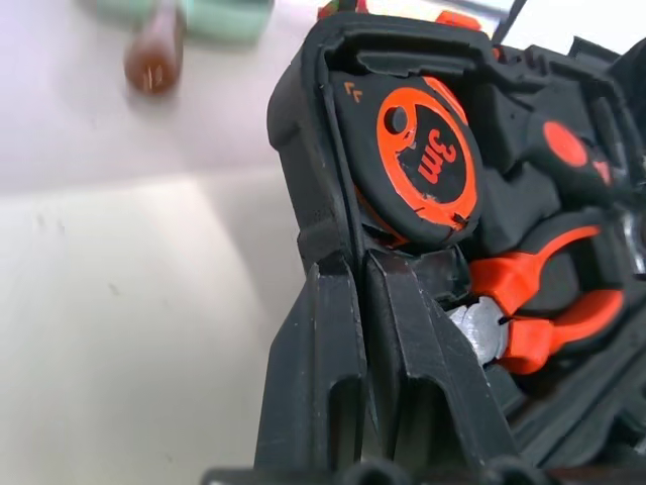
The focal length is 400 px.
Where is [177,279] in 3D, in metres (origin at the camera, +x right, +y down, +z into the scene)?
(-0.058, 0.014, 0.157)

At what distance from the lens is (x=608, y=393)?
143mm

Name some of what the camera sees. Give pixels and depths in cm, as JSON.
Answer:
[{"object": "round orange-and-black tape measure", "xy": [423, 161], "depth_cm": 11.9}]

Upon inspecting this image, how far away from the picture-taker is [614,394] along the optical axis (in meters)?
0.14

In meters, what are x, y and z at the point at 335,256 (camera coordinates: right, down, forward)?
(0.003, 0.003, 0.093)

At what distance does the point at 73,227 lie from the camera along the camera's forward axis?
0.16 meters

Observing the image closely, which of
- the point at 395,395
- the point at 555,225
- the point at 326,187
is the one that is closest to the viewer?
the point at 395,395

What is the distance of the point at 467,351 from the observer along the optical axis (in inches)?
2.58

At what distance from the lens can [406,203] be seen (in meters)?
0.11

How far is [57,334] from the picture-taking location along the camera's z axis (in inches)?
5.08

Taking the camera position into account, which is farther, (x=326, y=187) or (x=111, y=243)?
(x=111, y=243)

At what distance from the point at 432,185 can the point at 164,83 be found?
185mm

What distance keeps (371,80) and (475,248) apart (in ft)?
0.22

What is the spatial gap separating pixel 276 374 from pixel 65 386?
9.4 centimetres

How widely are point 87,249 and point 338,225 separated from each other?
0.373 feet

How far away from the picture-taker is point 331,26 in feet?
0.36

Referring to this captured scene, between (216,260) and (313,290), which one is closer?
(313,290)

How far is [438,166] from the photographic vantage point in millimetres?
122
